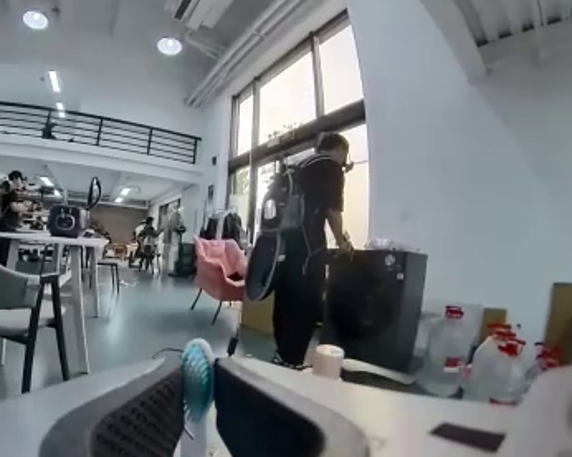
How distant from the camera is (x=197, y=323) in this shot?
2.268m

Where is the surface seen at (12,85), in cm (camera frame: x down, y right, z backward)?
(-348.4, -576.6, -295.2)

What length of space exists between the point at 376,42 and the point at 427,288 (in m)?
2.874

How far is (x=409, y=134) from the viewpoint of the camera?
2.615 metres

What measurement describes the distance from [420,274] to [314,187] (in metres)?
1.051

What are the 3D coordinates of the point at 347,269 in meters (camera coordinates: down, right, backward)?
(0.297, 0.468, -1.938)

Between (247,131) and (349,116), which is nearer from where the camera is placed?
(349,116)

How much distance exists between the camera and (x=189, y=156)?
6193 millimetres

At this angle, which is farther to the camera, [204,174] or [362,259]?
[204,174]

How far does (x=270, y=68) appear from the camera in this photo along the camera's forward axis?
479.6 centimetres

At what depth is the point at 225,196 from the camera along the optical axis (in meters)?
5.468

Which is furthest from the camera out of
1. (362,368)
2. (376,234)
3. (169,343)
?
(376,234)

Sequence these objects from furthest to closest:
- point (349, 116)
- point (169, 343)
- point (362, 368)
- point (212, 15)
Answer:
point (212, 15) > point (349, 116) > point (169, 343) > point (362, 368)

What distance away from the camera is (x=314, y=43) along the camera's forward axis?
3.907 metres

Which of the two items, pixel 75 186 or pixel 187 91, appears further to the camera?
pixel 187 91

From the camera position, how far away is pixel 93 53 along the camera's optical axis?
13.280 feet

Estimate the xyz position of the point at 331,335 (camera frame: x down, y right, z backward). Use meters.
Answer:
(0.835, 0.390, -1.981)

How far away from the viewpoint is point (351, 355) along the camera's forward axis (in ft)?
6.049

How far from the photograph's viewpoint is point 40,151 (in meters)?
3.528

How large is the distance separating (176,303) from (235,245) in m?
1.065

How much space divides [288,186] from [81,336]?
4.892ft

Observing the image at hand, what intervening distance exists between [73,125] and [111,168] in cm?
148.0

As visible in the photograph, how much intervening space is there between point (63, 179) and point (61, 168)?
0.332m
